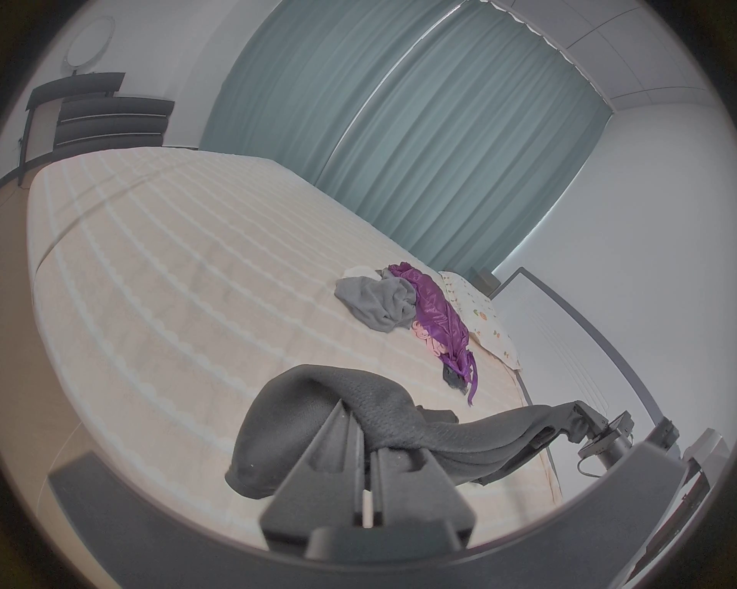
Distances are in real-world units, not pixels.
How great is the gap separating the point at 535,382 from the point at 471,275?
1.140 meters

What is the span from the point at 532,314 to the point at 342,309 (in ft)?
3.647

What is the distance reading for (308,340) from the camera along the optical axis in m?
0.343

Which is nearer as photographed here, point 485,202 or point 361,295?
point 361,295

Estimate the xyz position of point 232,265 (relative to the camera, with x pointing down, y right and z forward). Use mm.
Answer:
(-59, -277, 356)

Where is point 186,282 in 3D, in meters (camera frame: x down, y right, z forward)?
(-0.021, -0.308, 0.265)

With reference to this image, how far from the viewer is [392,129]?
48.49 inches

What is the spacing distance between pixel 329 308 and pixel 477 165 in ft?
5.228

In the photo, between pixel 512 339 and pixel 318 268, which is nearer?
pixel 318 268

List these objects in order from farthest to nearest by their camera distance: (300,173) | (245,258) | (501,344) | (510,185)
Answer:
(300,173)
(510,185)
(501,344)
(245,258)

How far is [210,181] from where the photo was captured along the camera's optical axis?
519 mm

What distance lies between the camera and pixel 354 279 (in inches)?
20.18

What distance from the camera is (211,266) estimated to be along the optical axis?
1.049ft

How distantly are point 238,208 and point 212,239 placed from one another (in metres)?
0.209

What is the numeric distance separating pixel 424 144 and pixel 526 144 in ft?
2.776

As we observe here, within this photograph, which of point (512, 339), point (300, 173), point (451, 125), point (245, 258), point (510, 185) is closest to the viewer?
point (245, 258)

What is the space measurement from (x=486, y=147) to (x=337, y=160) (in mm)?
1172

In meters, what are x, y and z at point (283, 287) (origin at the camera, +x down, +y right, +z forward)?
(-0.014, -0.178, 0.402)

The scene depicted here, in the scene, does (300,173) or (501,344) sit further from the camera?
(300,173)

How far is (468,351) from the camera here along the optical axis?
634mm

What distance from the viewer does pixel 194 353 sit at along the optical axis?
208 mm

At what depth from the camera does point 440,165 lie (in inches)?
51.10

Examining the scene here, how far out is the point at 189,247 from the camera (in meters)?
0.309
